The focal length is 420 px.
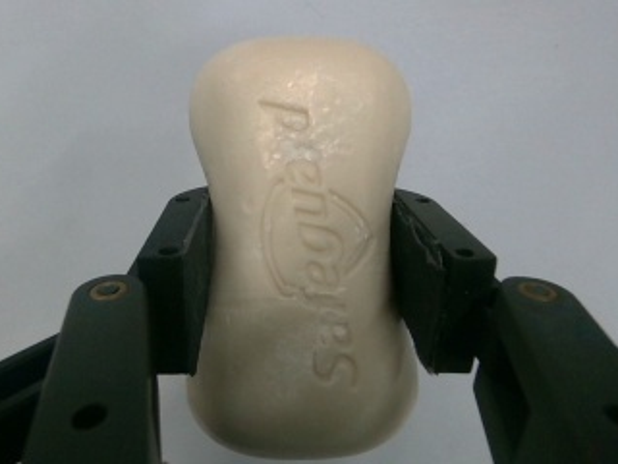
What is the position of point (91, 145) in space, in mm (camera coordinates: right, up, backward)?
(-86, 34, -159)

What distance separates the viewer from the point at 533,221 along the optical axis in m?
0.18

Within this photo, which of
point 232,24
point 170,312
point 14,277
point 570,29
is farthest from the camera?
point 570,29

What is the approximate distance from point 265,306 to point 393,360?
0.103 feet

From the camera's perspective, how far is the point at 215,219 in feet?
0.32

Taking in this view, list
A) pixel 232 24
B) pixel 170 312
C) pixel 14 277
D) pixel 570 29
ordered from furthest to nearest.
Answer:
pixel 570 29 → pixel 232 24 → pixel 14 277 → pixel 170 312

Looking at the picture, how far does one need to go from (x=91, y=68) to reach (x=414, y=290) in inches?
6.00

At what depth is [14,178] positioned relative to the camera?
0.504ft

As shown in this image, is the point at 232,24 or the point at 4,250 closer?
the point at 4,250

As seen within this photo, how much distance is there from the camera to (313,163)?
0.300 ft

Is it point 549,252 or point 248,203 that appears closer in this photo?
point 248,203

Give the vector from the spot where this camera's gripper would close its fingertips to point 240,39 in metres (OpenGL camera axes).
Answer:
(-0.024, 0.075, -0.063)

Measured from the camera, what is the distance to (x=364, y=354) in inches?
3.59

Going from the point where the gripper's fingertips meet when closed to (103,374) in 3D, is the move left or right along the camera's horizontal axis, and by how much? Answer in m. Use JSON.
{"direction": "left", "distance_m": 0.023}

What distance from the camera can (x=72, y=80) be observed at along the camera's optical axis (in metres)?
0.16

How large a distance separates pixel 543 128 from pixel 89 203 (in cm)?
19.1

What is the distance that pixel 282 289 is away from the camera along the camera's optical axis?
0.294ft

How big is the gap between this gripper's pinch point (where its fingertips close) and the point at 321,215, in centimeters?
1.8

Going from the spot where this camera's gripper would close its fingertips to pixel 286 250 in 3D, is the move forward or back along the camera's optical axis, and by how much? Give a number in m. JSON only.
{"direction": "back", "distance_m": 0.018}

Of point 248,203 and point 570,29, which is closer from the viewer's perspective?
point 248,203

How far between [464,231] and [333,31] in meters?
0.12

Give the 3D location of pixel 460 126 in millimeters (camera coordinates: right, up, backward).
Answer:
(63, 44, -182)

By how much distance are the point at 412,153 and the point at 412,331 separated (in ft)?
0.34

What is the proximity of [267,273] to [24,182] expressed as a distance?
0.12 m

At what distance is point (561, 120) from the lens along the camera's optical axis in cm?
19.0

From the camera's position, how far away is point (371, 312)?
3.67 inches

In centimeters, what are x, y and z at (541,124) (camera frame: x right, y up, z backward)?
(9.9, 4.6, -18.8)
